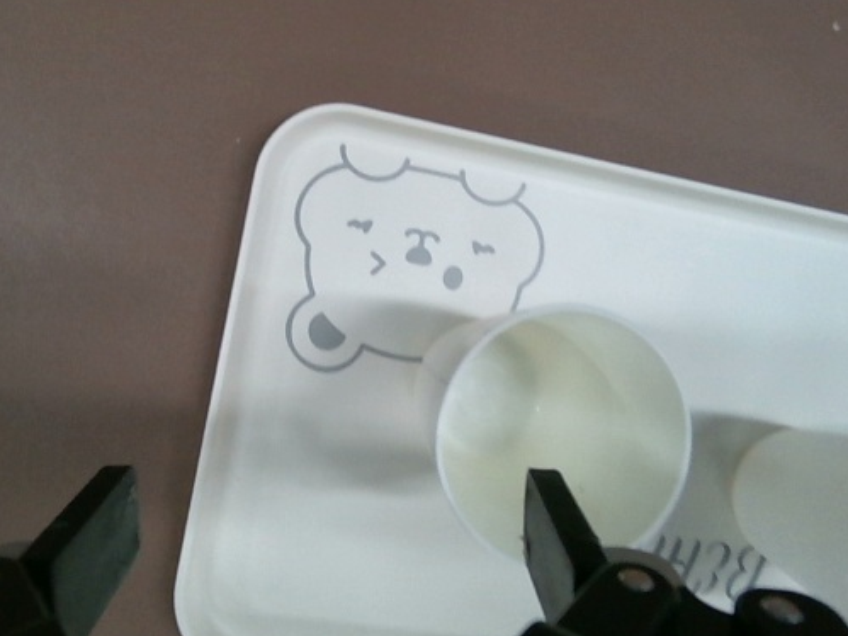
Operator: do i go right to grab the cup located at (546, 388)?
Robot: yes
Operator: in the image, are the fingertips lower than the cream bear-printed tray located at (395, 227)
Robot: Yes.
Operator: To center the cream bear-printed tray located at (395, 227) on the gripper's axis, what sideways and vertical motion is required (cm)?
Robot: The in-plane displacement from the gripper axis to the cream bear-printed tray located at (395, 227) amounts to 1.9 cm to the right and 6.4 cm up.
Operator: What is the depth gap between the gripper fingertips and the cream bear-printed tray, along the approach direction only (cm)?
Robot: 10.9 cm more.
